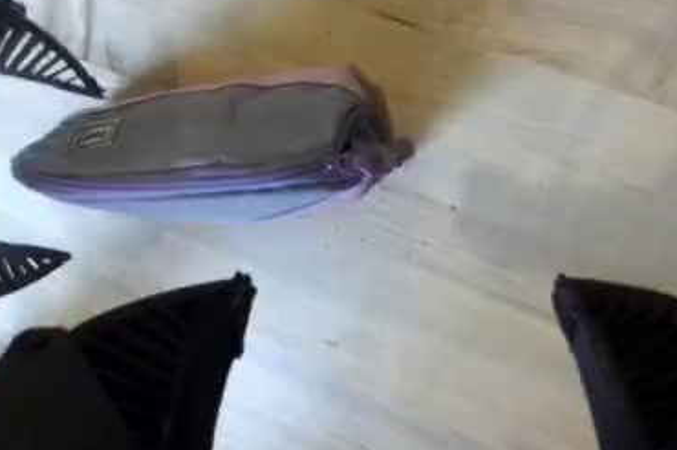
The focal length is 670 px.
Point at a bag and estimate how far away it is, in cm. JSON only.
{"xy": [273, 147], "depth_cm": 35.4}
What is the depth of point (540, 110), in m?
0.38
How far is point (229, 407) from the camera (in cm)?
49.7
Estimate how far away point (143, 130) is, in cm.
39.6
